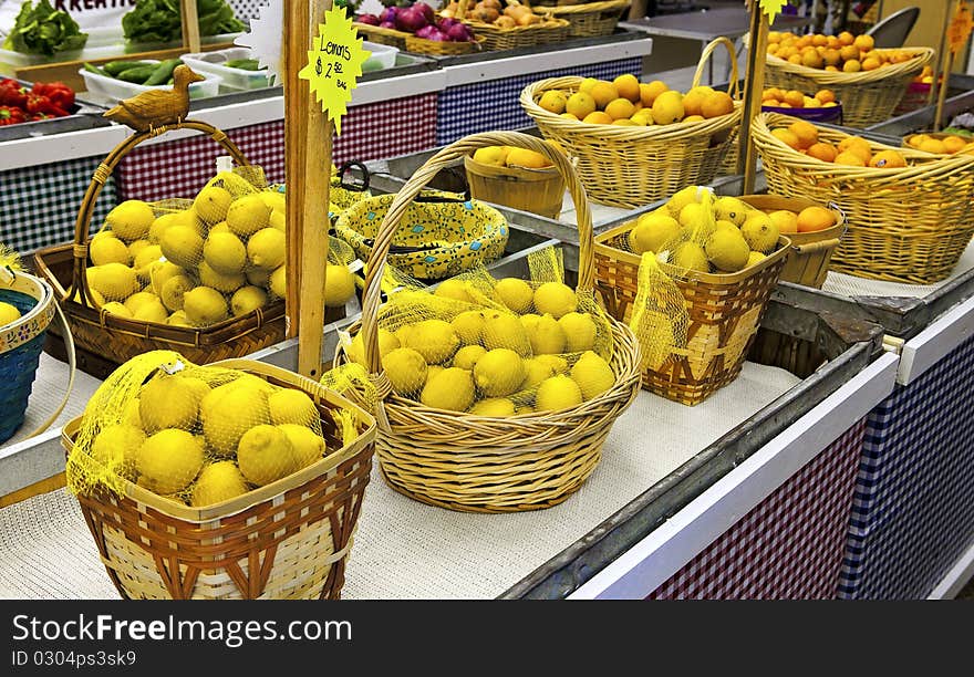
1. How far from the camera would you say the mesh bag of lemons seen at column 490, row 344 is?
203cm
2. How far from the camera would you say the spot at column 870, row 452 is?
244cm
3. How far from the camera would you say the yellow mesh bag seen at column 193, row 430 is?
172cm
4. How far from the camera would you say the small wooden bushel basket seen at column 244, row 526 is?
161cm
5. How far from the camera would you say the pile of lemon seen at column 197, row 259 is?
221cm
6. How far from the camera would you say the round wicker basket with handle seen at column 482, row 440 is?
189cm
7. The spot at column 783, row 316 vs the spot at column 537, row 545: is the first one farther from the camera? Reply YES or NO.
YES
